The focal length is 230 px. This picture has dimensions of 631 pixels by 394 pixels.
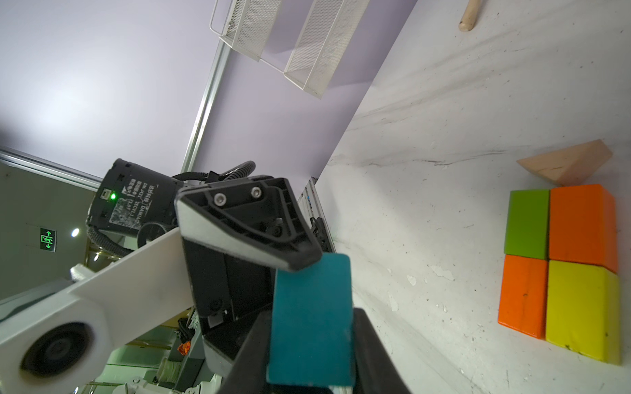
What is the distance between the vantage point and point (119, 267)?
127 millimetres

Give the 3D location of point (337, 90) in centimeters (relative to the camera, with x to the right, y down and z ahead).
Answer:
(6.5, -30.6, 69.9)

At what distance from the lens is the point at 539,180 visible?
0.247m

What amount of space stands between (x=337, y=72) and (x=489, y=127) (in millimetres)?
477

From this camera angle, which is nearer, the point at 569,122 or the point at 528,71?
the point at 569,122

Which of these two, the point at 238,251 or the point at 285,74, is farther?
the point at 285,74

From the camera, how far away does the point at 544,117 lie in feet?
0.854

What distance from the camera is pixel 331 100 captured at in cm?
71.1

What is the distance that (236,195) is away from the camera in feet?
0.418

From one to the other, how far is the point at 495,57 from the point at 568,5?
0.247ft

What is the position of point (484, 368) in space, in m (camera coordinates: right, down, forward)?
(0.169, 0.160, 0.239)

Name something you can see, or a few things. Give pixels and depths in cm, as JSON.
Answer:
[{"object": "yellow block", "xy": [581, 311], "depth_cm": 17.6}, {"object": "tan triangle", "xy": [567, 165], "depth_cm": 20.8}, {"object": "green block", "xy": [525, 223], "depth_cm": 22.0}]

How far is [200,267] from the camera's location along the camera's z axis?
0.135 meters

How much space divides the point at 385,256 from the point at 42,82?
35.72 inches

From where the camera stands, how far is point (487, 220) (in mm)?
278

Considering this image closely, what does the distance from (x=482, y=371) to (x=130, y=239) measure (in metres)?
0.346

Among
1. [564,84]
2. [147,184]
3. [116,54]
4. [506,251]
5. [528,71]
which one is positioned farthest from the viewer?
[116,54]

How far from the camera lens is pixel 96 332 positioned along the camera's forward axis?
0.109 meters
